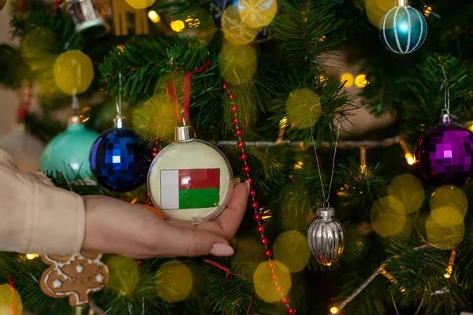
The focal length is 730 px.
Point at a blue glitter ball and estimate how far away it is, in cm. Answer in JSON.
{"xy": [120, 160], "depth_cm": 69.6}
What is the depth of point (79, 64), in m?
0.85
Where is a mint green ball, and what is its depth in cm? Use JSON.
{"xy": [69, 153], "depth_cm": 83.7}
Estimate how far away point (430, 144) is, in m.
0.69
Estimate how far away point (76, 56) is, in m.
0.85
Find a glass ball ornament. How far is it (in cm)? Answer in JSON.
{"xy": [190, 179], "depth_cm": 65.5}
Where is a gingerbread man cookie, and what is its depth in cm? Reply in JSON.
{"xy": [73, 276], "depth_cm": 69.6}
